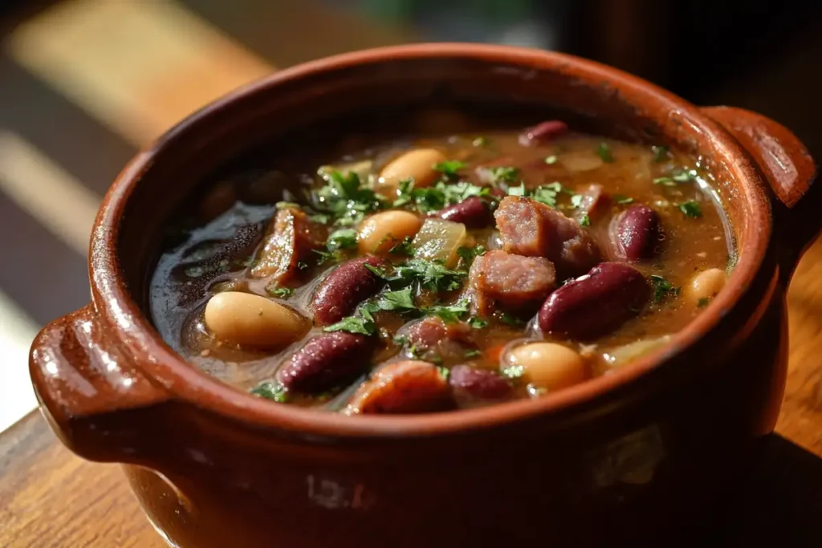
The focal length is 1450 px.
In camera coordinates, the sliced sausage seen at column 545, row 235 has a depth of 26.7 cm.
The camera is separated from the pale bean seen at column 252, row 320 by 25.9 cm.
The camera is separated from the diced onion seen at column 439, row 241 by 28.1 cm.
